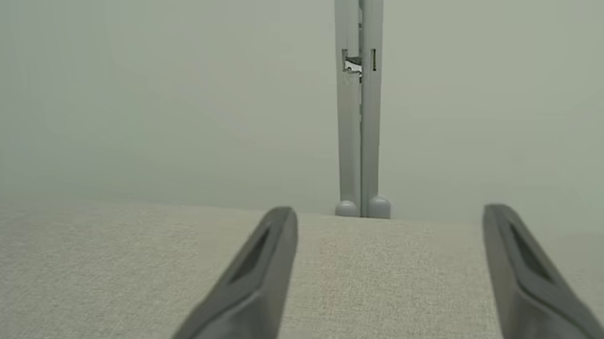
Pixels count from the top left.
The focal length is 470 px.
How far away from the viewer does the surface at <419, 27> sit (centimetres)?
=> Approx. 69.4cm
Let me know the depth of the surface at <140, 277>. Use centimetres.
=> Approx. 39.3cm
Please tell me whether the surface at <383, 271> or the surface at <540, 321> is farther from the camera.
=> The surface at <383, 271>
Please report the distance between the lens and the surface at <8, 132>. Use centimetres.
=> Approx. 91.3cm
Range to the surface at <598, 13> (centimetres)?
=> Approx. 63.0cm
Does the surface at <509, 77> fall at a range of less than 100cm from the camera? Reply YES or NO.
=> YES
